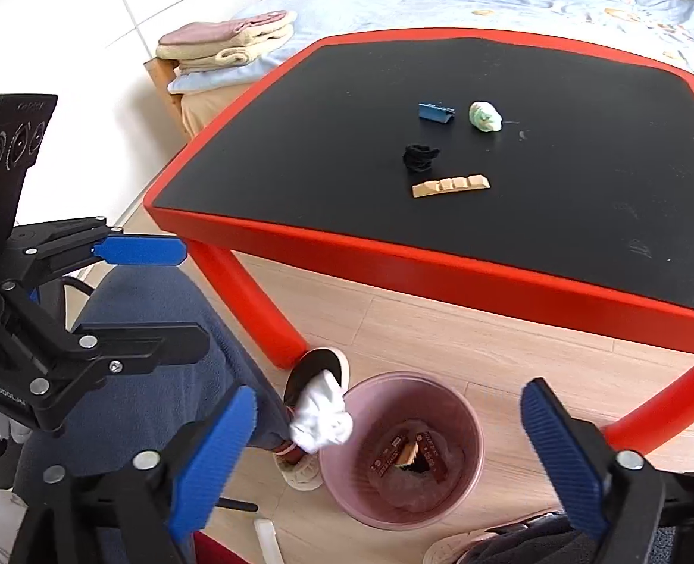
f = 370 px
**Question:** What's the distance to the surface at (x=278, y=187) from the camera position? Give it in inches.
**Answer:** 13.1 in

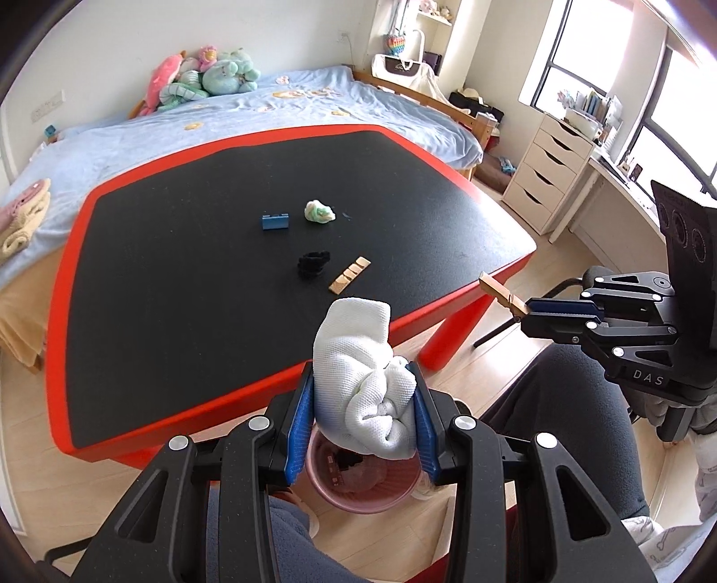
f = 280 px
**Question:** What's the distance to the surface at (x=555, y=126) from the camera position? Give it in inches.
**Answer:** 38.4 in

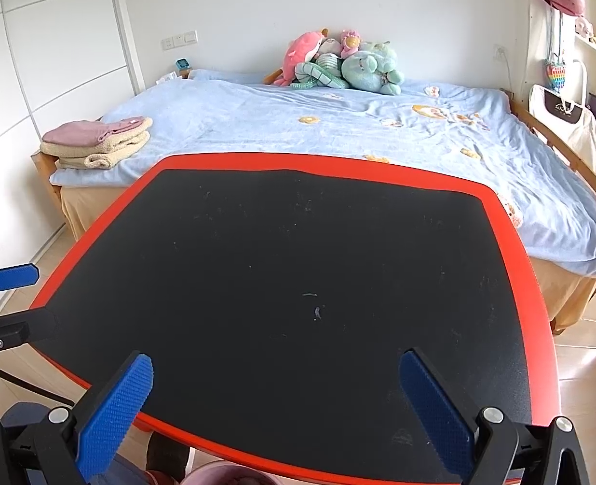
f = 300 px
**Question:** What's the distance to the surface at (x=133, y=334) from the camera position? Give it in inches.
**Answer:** 11.5 in

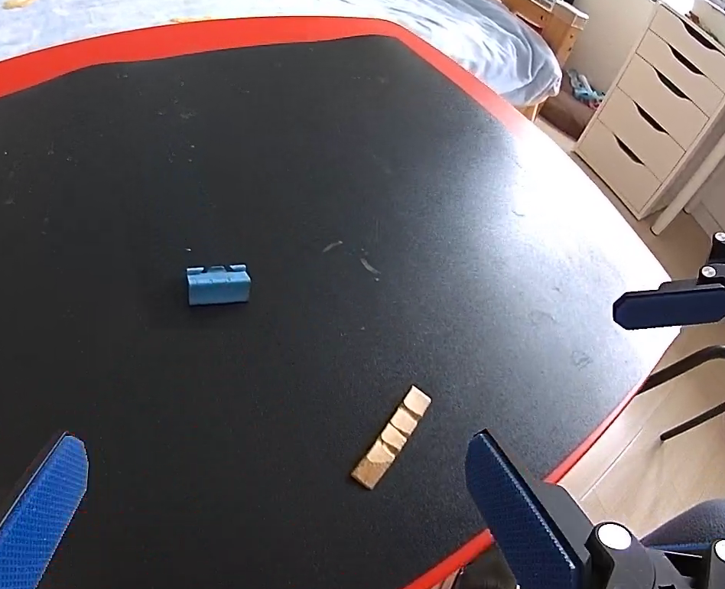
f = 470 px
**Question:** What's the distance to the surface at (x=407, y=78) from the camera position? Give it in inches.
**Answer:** 17.8 in

